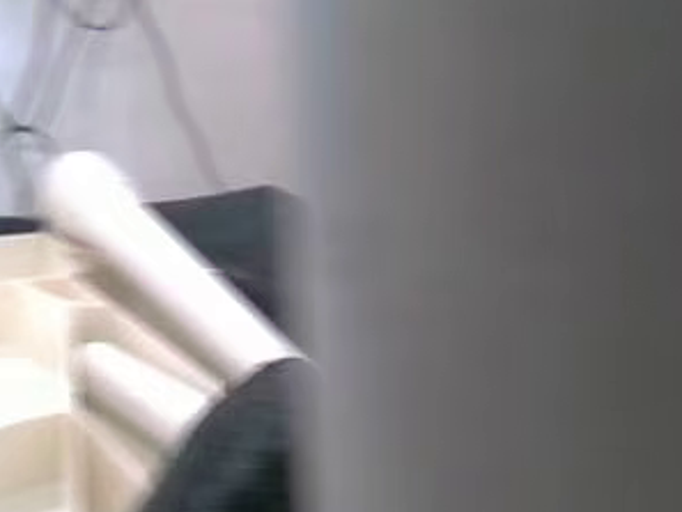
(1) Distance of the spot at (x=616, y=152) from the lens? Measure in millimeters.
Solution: 51 mm.
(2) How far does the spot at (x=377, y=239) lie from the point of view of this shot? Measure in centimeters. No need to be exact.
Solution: The camera is 6 cm from the spot at (x=377, y=239).
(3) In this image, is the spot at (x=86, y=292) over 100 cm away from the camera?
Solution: no
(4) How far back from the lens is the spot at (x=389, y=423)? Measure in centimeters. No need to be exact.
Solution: It's 6 cm away.
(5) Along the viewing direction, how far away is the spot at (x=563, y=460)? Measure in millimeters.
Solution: About 57 mm.
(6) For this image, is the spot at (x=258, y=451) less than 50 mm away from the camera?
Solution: no
